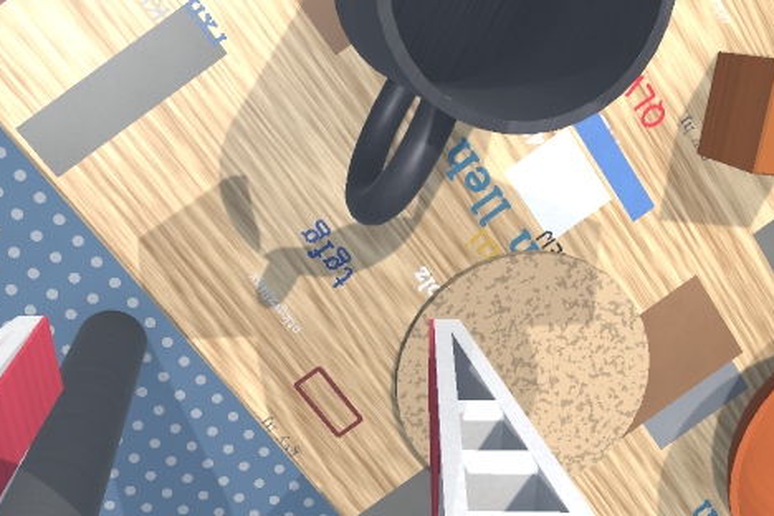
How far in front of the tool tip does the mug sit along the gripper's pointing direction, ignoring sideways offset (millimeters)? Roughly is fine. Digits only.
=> 154
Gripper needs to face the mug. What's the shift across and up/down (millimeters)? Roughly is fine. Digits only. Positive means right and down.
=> (54, -14)
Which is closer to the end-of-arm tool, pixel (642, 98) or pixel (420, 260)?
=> pixel (420, 260)
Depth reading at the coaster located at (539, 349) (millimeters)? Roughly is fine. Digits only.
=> 298
